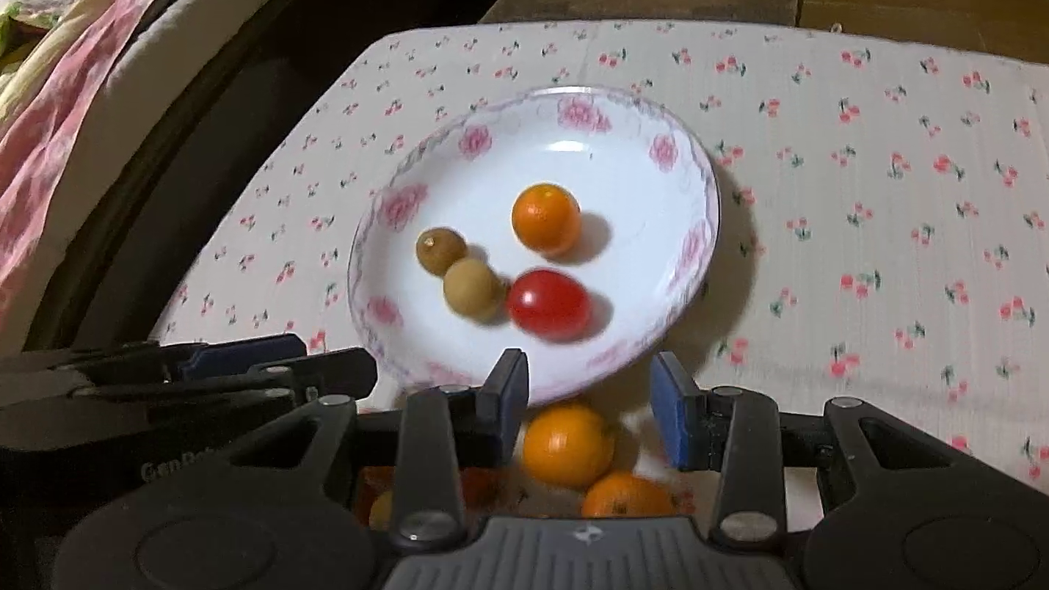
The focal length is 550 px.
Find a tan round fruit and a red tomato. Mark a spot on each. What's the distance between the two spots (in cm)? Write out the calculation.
Tan round fruit: at (473, 291), depth ≈ 24.3 cm
Red tomato: at (547, 304), depth ≈ 22.6 cm
Gap across the image ≈ 3.5 cm
Depth gap = 24.3 − 22.6 = 1.7 cm
Distance = √(gap across the image² + depth gap²) = √(3.5² + 1.7²) = 3.9 cm
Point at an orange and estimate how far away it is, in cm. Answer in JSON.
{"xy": [567, 447], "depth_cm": 19.2}
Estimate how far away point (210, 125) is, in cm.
38.8
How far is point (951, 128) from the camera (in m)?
0.257
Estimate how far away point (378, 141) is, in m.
0.377
